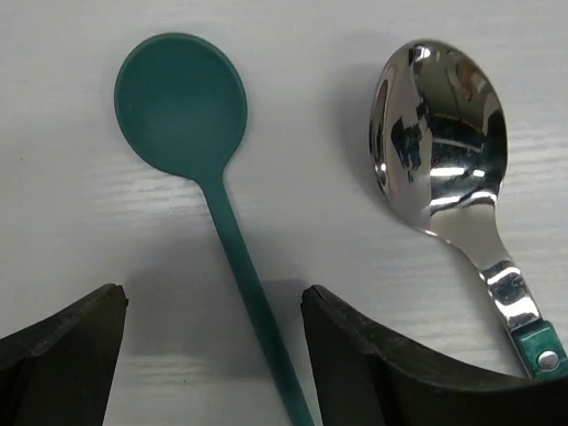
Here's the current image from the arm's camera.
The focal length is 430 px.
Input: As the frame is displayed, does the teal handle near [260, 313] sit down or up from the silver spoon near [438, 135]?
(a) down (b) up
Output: a
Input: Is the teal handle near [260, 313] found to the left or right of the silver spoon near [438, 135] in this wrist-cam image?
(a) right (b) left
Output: b
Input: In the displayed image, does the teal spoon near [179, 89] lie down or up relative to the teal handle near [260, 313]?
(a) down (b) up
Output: b
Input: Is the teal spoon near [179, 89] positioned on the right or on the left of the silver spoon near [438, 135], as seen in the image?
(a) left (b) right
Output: a
